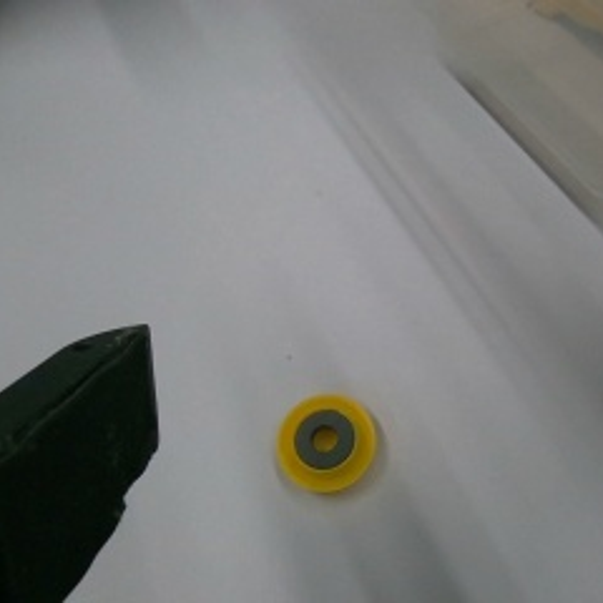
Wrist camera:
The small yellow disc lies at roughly 0.167m from the camera.
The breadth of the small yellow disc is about 0.030m.
